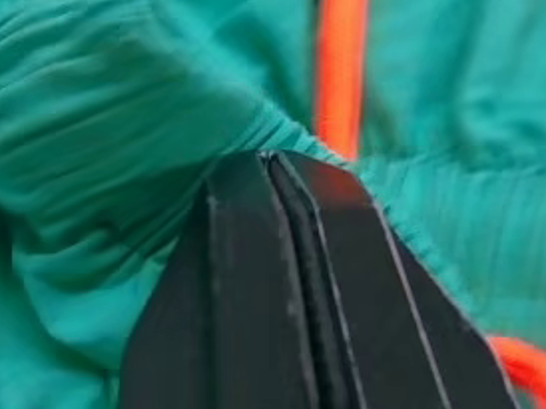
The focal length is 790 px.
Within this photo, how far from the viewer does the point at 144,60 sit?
3.36 inches

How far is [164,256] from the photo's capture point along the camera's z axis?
90 millimetres

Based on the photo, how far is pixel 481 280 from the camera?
0.095 meters

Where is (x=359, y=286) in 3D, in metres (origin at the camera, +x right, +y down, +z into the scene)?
(0.007, 0.007, 0.069)

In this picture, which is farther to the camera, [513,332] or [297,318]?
[513,332]

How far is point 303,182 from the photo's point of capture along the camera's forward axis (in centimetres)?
7.9

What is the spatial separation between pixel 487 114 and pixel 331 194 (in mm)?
34

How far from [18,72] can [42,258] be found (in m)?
0.021

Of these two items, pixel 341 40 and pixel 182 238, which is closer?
pixel 182 238

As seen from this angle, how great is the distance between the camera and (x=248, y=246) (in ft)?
0.232

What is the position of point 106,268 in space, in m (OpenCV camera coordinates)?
(-0.019, 0.007, 0.088)

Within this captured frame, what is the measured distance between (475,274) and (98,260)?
0.043 meters

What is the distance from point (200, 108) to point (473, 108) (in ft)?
0.121

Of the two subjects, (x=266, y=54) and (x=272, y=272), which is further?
(x=266, y=54)

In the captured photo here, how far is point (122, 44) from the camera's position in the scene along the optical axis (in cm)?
8.5

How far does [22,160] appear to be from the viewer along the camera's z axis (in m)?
0.085

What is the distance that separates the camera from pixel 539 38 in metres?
0.108

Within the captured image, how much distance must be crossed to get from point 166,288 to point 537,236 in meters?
0.047

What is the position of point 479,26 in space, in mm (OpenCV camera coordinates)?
(27, -24, 107)

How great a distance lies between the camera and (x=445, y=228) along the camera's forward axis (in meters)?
0.097
